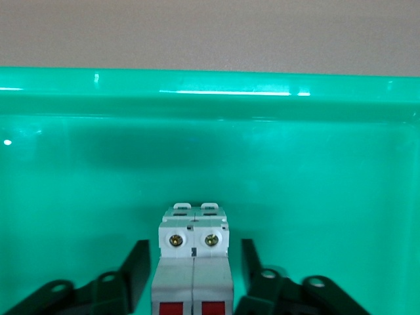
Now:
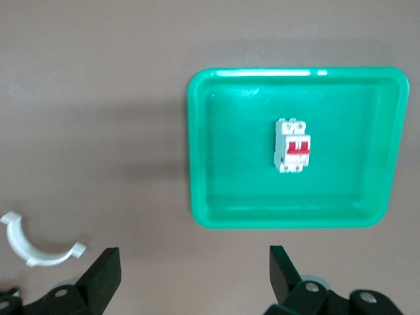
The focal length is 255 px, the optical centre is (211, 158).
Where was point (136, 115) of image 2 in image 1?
out of view
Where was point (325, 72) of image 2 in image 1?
[279, 88]
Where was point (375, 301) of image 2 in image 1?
on the gripper
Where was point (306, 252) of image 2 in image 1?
out of view
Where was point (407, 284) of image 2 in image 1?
out of view
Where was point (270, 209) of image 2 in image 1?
out of view
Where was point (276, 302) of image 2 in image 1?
on the gripper
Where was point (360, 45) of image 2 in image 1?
[363, 31]
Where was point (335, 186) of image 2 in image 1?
out of view
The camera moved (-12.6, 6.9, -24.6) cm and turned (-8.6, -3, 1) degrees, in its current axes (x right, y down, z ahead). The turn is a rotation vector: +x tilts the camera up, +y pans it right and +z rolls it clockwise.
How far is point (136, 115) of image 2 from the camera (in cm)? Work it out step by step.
Same point in image 1: out of view, so can't triangulate
Depth ≈ 41.7 cm
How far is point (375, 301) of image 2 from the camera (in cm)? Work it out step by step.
Same point in image 1: it moves with the camera, so can't triangulate
Depth ≈ 9.2 cm
